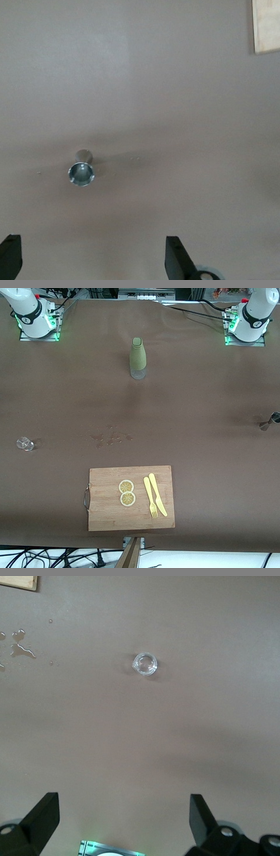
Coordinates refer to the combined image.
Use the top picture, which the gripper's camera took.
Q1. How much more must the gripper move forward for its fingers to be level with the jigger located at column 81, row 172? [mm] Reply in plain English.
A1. The approach-axis offset between the TCP and the jigger located at column 81, row 172 is 327 mm.

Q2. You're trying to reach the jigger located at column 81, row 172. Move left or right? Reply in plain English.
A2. Horizontally, the jigger located at column 81, row 172 is offset from the gripper to the left.

